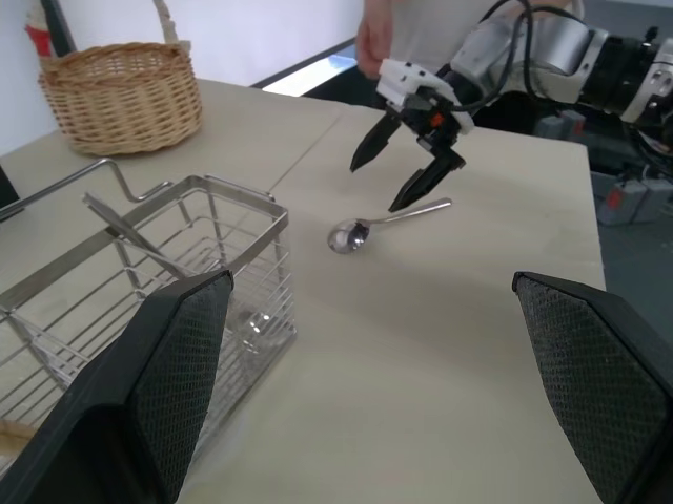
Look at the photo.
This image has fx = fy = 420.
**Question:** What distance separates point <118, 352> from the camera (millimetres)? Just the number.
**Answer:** 63

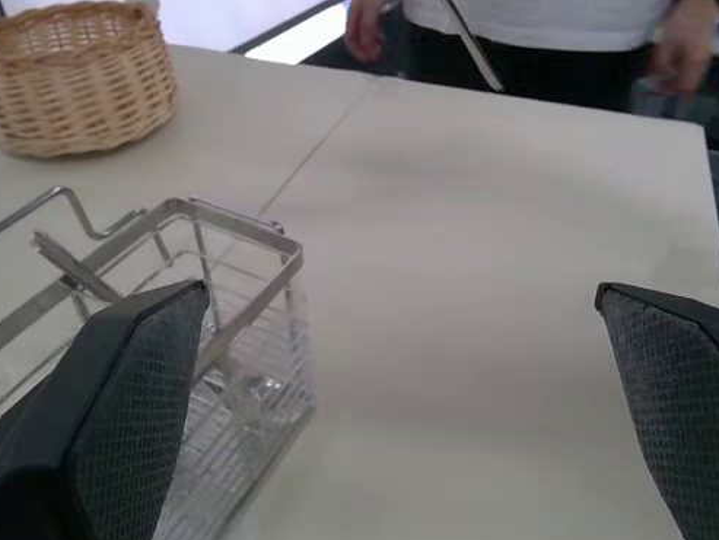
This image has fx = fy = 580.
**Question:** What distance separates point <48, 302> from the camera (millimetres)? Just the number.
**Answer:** 245

